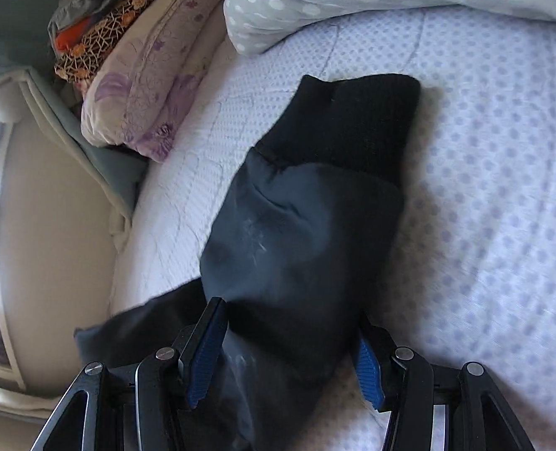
the bed at pixel column 494, row 204 distance from viewpoint:
71 mm
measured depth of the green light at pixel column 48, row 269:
Not visible
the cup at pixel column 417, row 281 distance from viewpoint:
Not in frame
